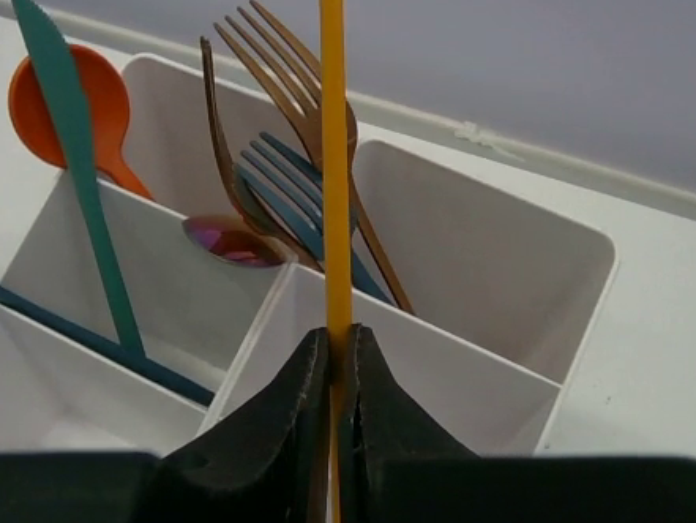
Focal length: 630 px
Estimate the camera's range to the thin orange stick at 330,86. (Unit: cm) Answer in JSON.

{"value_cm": 13.4}

If I'm looking through this camera, how far away is the orange spoon at 104,95, in cm? Answer in JSON.

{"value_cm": 22.7}

Tell me how far into the scene point 267,332 sits, measured from the camera. (Unit: cm) Answer in JSON.

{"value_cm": 20.7}

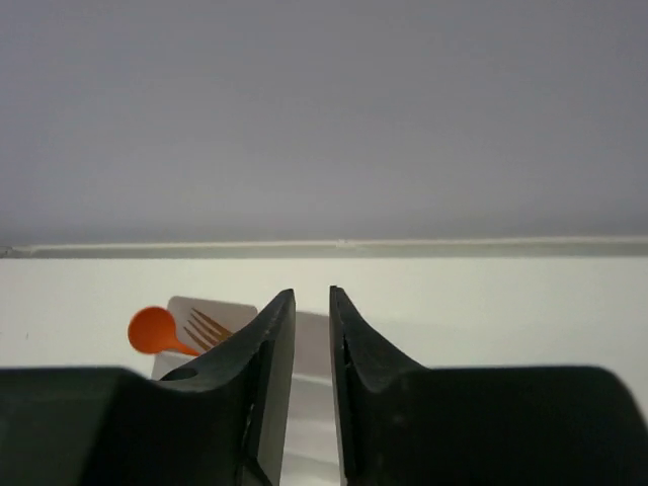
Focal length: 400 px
Estimate the camera's range to the fork at 208,327. (Unit: cm) Answer in JSON.

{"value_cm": 35.3}

If I'm looking through this camera, how far away is the spoon at 152,329, in cm? Answer in JSON.

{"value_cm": 34.4}

Tell me how far into the scene point 541,196 sits, measured from the camera. (Unit: cm) Answer in JSON.

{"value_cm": 45.6}

